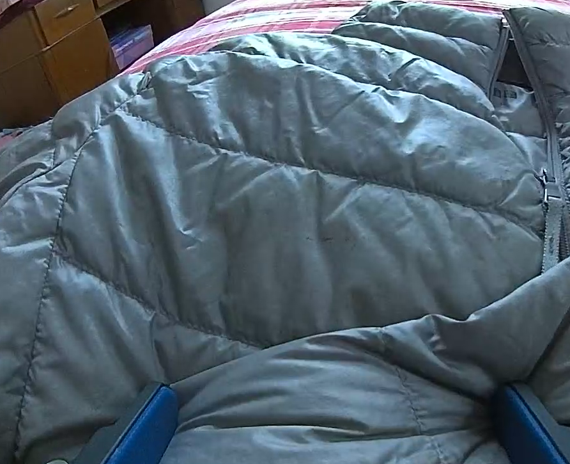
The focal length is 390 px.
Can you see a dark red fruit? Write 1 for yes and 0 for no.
0
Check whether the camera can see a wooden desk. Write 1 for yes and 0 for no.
1
